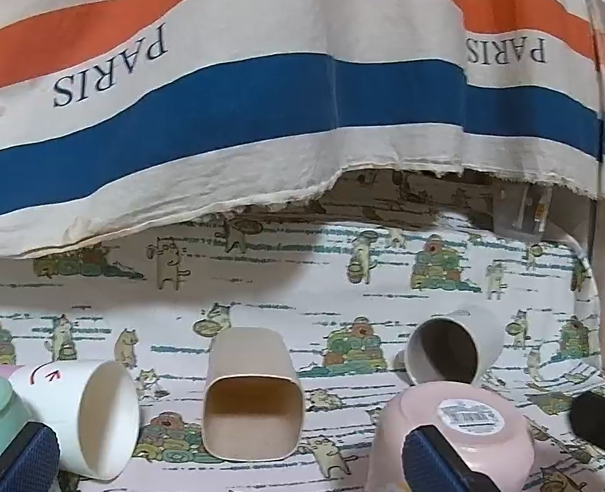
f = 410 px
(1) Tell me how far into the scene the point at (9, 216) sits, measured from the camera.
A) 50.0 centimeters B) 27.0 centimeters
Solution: B
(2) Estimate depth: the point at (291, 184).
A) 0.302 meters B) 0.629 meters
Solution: A
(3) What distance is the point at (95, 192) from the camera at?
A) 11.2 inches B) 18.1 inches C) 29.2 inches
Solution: A
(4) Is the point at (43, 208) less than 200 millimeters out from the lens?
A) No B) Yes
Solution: A
